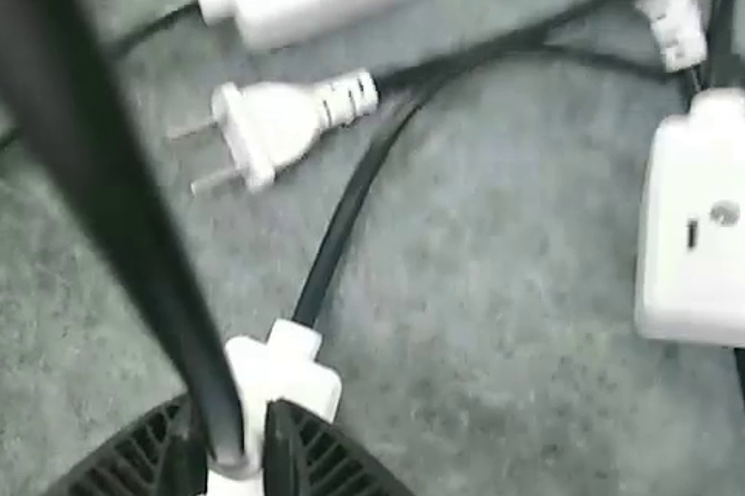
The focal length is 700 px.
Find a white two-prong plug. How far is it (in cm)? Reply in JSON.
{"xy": [268, 122], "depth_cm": 15.6}
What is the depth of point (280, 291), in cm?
16.4
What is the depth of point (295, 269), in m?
0.164
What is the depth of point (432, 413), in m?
0.162
